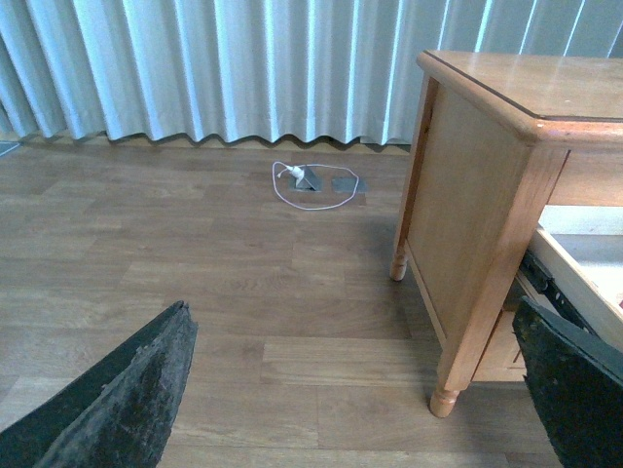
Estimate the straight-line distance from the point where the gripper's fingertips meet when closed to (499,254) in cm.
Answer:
40.3

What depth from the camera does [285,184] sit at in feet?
4.714

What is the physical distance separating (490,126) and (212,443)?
0.615 m

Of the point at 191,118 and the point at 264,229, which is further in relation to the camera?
the point at 191,118

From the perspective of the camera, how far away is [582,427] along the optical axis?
76 mm

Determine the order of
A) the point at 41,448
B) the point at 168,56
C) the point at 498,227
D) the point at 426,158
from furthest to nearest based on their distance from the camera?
the point at 168,56
the point at 426,158
the point at 498,227
the point at 41,448

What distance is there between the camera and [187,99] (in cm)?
158.7

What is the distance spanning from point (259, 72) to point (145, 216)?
760mm

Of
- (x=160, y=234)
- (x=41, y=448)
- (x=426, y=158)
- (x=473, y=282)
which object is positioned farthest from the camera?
(x=160, y=234)

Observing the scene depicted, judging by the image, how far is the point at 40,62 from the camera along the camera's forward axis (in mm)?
1512

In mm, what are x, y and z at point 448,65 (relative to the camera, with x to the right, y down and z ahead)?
(208, -263, 585)

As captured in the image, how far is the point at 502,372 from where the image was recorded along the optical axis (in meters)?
0.578

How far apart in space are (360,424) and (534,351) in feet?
2.081

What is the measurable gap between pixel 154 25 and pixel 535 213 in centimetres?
153.0

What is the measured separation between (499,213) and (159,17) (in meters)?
1.490

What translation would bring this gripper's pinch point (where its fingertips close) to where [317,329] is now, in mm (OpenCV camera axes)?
(4, 175, 739)

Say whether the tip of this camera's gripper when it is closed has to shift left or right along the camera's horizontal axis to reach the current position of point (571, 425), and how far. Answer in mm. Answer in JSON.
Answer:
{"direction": "right", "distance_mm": 43}

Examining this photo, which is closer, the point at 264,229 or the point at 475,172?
the point at 475,172

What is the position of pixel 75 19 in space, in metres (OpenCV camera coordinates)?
(-0.861, -0.803, 1.404)

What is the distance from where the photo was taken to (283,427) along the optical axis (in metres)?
0.648

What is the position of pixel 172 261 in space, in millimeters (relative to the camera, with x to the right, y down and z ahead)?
(-367, 59, 1026)

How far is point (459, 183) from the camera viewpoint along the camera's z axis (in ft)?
1.842

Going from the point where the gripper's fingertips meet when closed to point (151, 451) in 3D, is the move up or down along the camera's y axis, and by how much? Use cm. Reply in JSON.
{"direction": "down", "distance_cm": 2.7}

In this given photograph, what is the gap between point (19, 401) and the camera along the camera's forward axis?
67.3 cm

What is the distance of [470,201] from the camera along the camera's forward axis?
20.45 inches

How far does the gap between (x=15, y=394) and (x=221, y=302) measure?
1.331 ft

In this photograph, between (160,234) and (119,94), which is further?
(119,94)
